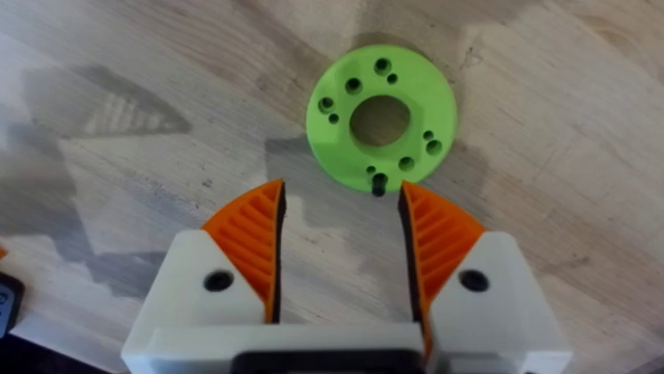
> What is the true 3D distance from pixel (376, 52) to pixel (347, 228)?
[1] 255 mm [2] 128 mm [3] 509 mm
2
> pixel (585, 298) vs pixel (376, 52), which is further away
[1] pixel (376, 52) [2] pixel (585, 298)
2
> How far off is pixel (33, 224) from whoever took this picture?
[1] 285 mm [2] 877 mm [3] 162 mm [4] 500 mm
1
